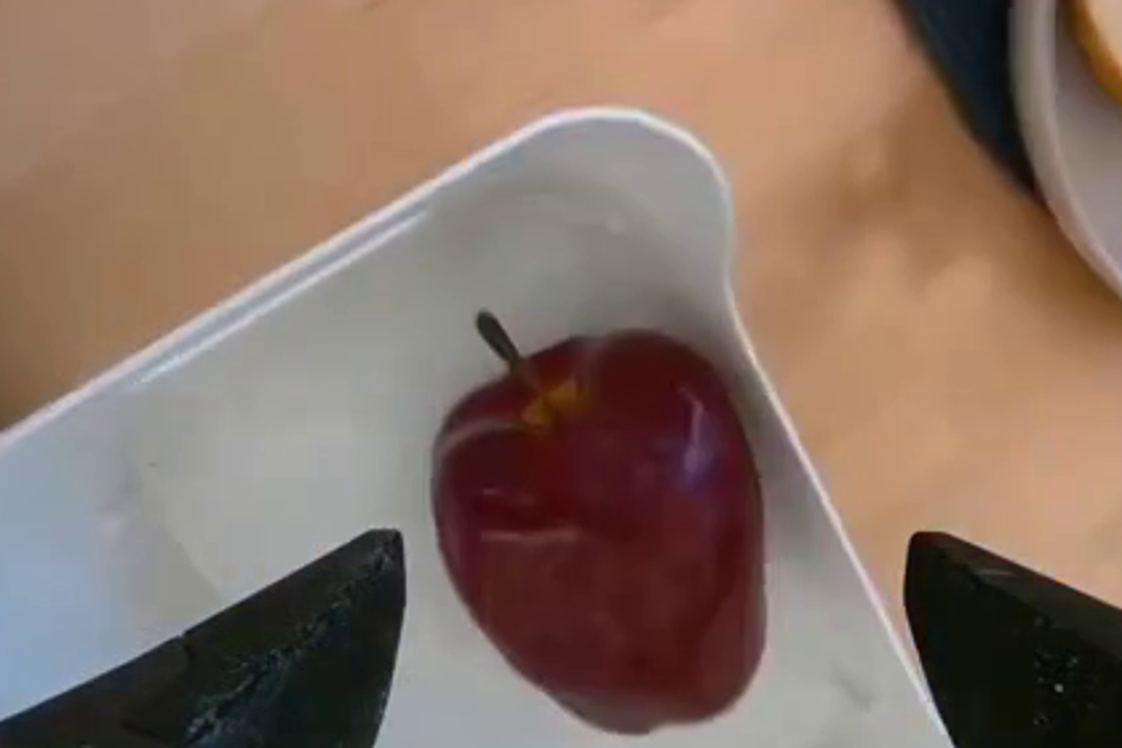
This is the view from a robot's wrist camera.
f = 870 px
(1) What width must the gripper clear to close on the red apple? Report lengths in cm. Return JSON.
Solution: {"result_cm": 6.0}
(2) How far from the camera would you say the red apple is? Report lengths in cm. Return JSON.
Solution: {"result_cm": 15.2}
